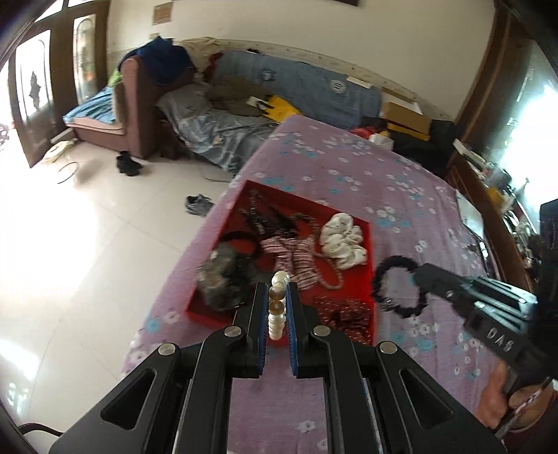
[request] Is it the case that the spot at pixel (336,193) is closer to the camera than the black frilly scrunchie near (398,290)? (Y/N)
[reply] N
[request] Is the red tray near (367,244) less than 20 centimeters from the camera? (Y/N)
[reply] N
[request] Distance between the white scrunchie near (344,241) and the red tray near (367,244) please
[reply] 5.2 centimeters
